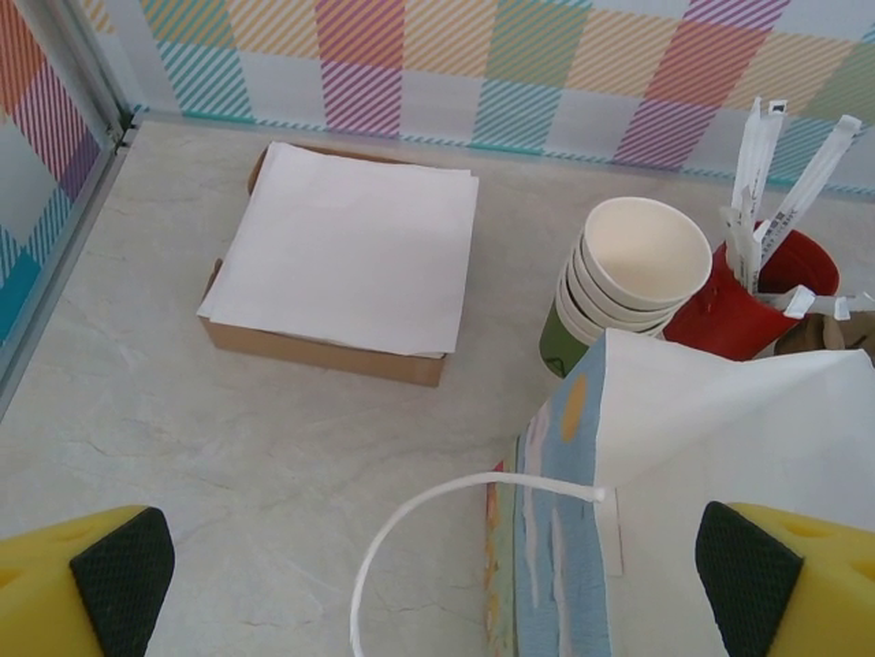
Measured from the paper bag at 678,427, is the red holder at 725,322 up or down in the camera frame?
Up
what sideways direction should the red holder at 725,322 move in to be centred in the image horizontally?
Left
Can you tell if the paper bag at 678,427 is to the left of your hand?
No
Thinking about the red holder at 725,322, would the paper bag at 678,427 need to go farther away from the camera or closer to the camera to end up in the same spot?
Farther
